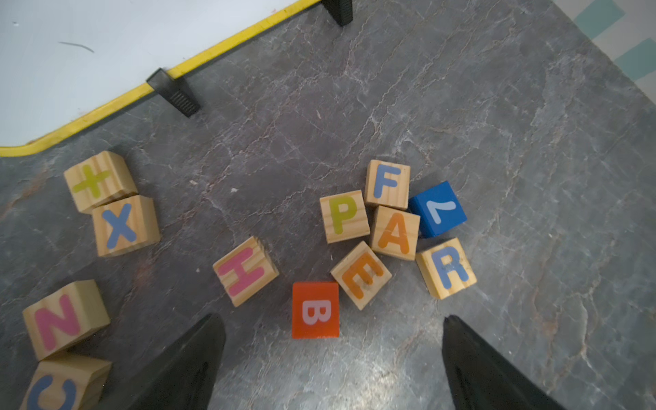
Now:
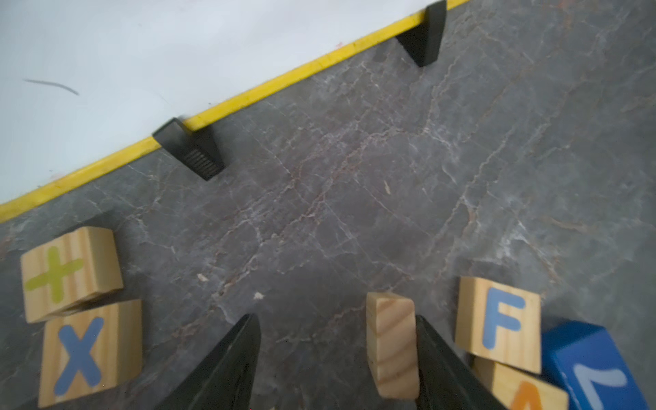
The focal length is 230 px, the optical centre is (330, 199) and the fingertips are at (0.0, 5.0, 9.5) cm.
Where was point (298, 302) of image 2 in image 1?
[261, 191]
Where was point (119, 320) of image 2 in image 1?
[141, 204]
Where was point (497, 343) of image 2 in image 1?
[382, 194]
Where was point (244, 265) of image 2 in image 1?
[222, 172]
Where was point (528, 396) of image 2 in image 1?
[397, 220]
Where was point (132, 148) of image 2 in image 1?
[133, 92]
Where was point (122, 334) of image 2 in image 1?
[145, 212]
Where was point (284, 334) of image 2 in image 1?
[253, 211]
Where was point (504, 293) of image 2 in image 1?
[388, 167]
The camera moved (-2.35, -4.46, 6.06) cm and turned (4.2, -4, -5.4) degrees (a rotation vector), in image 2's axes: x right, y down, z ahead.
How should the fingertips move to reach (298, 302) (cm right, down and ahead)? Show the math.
In image 1: (261, 191)
Lens distortion: small
With the camera's turn undone = (261, 191) rotated by (-4.2, 4, 5.4) degrees = (278, 202)
Disparity in y = 202 - 302 = -100 px
Pixels from centre = 202 - 199 = 3 px
Depth = (focal length * move down - pixels from centre * move ahead) / disparity = (230 * (-4.46) - 3 * 6.06) / (-100) = (-1025.8 - 18.18) / (-100) = -1043.98 / (-100) = 10.4 cm
Right of the camera ≈ -1.5 cm
Down from the camera ≈ 4.4 cm
Offset = (right, down, depth) - fingertips = (-1.5, 4.4, 10.4) - (0.0, 5.0, 9.5) = (-1.5, -0.6, 0.9) cm
Would the fingertips close on that exact spot? maybe
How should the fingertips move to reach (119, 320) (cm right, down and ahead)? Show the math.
In image 1: (141, 204)
Lens distortion: small
With the camera's turn undone = (141, 204) rotated by (-4.2, 4, 5.4) degrees = (166, 204)
Disparity in y = 204 - 320 = -116 px
Pixels from centre = 204 - 199 = 5 px
Depth = (focal length * move down - pixels from centre * move ahead) / disparity = (230 * (-4.46) - 5 * 6.06) / (-116) = (-1025.8 - 30.3) / (-116) = -1056.1 / (-116) = 9.1 cm
Right of the camera ≈ -8.4 cm
Down from the camera ≈ 4.6 cm
Offset = (right, down, depth) - fingertips = (-8.4, 4.6, 9.1) - (0.0, 5.0, 9.5) = (-8.4, -0.4, -0.4) cm
Would the fingertips close on that exact spot? no
